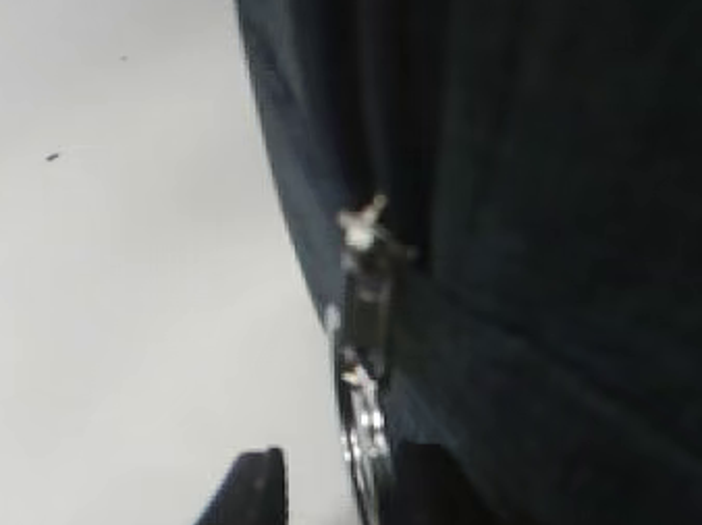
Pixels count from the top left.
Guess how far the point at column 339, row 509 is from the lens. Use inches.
6.9 inches
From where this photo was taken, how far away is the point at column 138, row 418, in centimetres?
19.0 centimetres
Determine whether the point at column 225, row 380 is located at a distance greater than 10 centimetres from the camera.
yes
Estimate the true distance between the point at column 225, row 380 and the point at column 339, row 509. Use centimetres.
3.4 centimetres
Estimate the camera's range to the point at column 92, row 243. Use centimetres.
21.5 centimetres
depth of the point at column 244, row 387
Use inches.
7.5 inches
